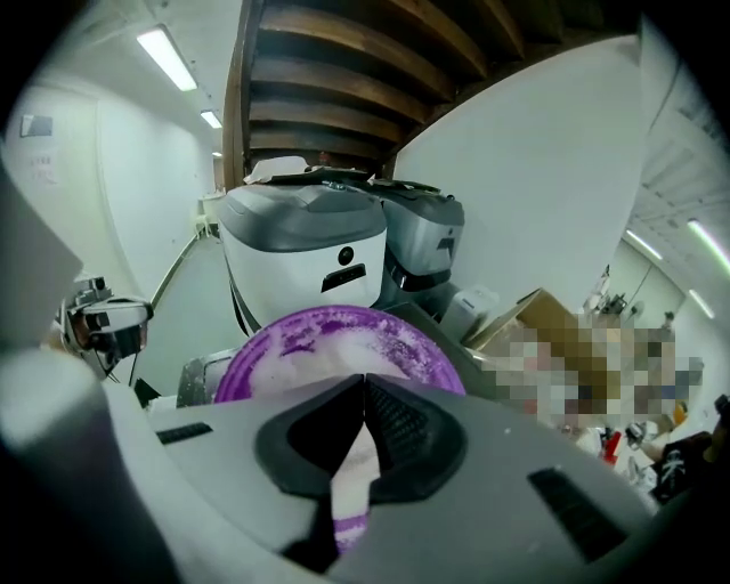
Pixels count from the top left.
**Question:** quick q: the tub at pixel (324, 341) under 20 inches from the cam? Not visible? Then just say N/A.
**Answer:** Yes.

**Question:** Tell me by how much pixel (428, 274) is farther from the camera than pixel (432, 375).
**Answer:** by 32.8 inches

